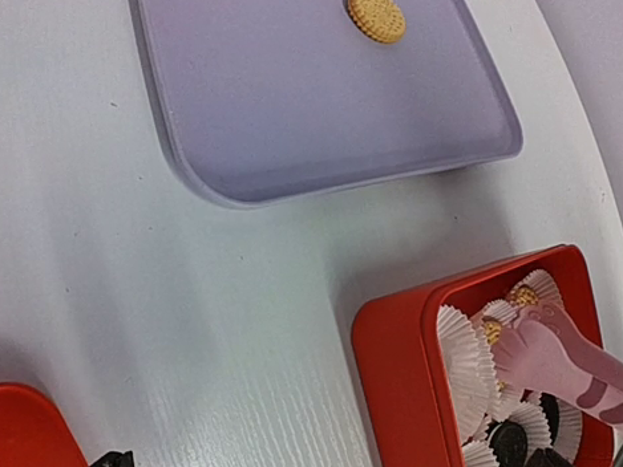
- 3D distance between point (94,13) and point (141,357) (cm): 17.3
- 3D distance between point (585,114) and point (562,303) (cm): 35.4
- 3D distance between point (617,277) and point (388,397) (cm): 40.9
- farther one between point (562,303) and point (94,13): point (562,303)
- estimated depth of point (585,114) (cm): 51.9
